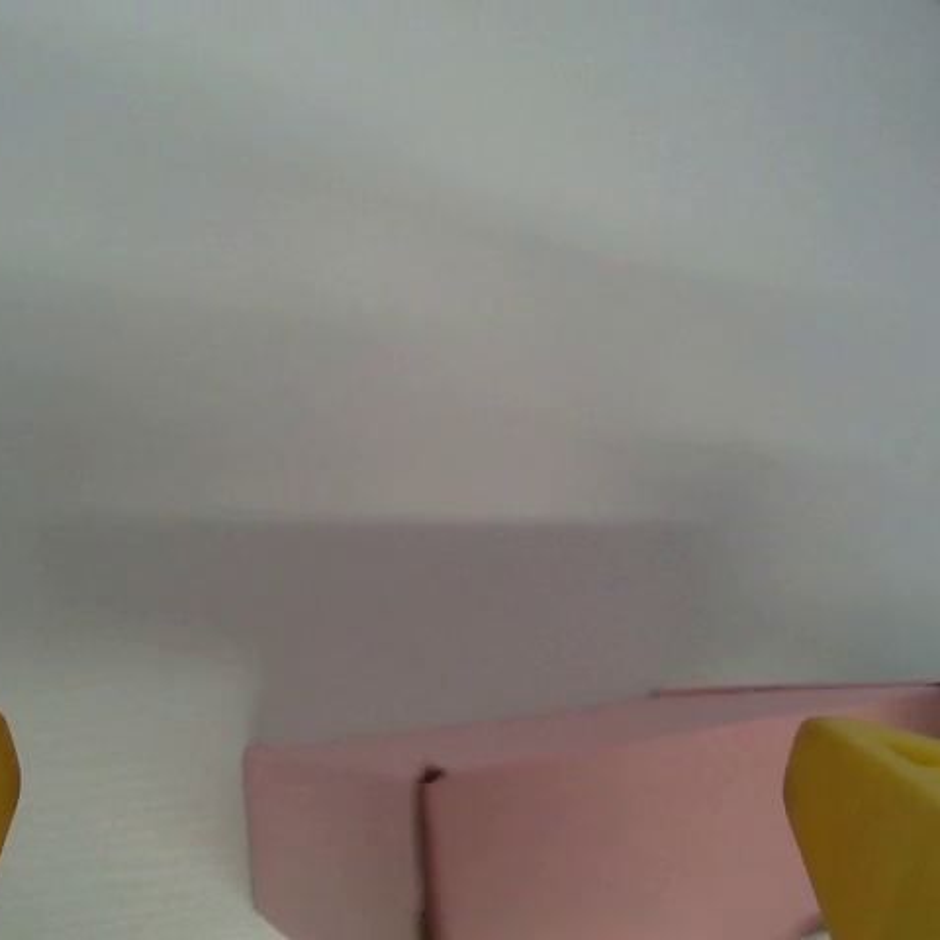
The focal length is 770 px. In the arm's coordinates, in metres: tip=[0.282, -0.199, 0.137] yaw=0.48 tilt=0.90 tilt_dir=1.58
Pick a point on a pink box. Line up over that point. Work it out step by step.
Pink box: pixel (423, 831)
Spot straight below the gripper: (176, 736)
Offset right in the picture ≈ 0.021 m
Offset up in the picture ≈ -0.013 m
Picture right, in the arm's axes = (cos(yaw), sin(yaw)) = (cos(0.48), sin(0.48)) = (0.887, 0.462)
Picture up, in the arm's axes = (-sin(yaw), cos(yaw)) = (-0.462, 0.887)
Move = offset right * picture right + offset up * picture up = 0.021 * (0.887, 0.462) + (-0.013) * (-0.462, 0.887) = (0.025, -0.002) m
Goal = tip + move = (0.282, -0.199) + (0.025, -0.002) = (0.307, -0.201) m
Distance to move = sqrt(0.025^2 + (-0.002)^2) = 0.025 m
Lined up to begin with (within 0.02 m)? 0.025 >= 0.02, so no
